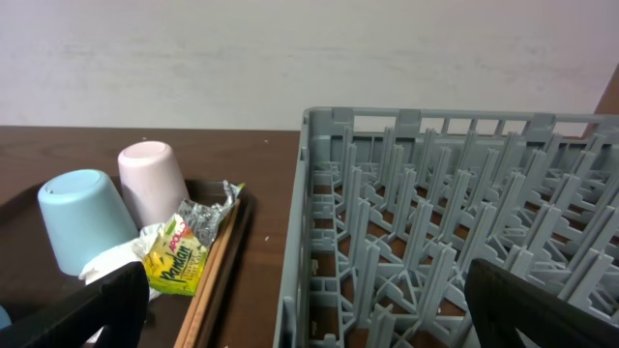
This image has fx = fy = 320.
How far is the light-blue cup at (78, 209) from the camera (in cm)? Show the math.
True span ~ 8.3 cm
Endpoints: (61, 174), (100, 252)
Apparent span = sqrt((100 - 61)**2 + (252 - 174)**2) = 87 px
Distance from the camera = focal length * true span / apparent span = 320 * 8.3 / 87 = 30.5 cm
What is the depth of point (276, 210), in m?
0.400
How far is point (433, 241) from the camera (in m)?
0.337
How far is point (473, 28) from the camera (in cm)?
52.1
